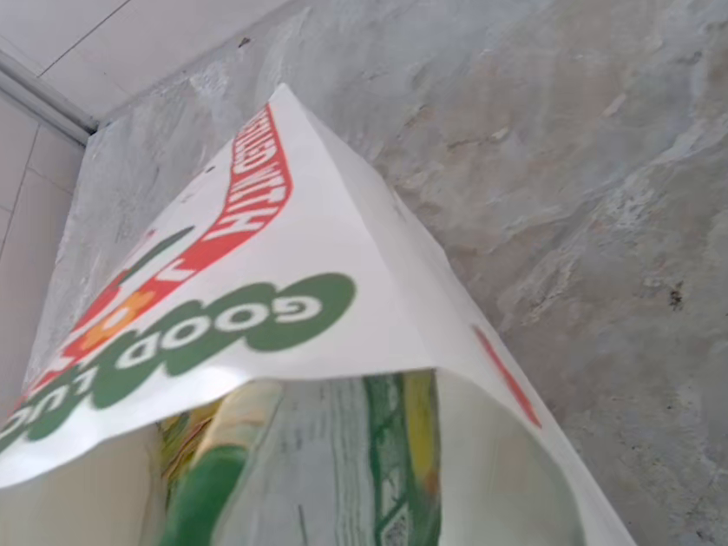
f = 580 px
Operator: Depth estimate for the spot at (127,13), please.
A) 0.596 m B) 0.869 m
Robot: A)
Operator: Determine whether the spot at (68,266) is positioned at a distance of less than 1 m from the camera.
A) Yes B) No
Robot: A)
Operator: How far do you reckon the spot at (727,512) is from the spot at (127,13)?
A) 0.298 m B) 2.520 m C) 1.237 m D) 0.607 m
Robot: D)
Operator: Taking the spot at (637,497) as the reference, how far behind it is the spot at (511,221) in depth?
A) 0.084 m B) 0.039 m
Robot: A)
Operator: Quick one: depth of the spot at (688,407)?
A) 0.494 m B) 0.140 m C) 0.263 m D) 0.926 m
Robot: C)
Operator: Is the distance from the camera to the spot at (616,375) smaller than the distance from the camera to the spot at (727,512)?
A) Yes B) No
Robot: B)
Operator: How far does the spot at (688,407) sit from the spot at (616,375)?
A) 0.016 m B) 0.047 m C) 0.028 m
Robot: C)
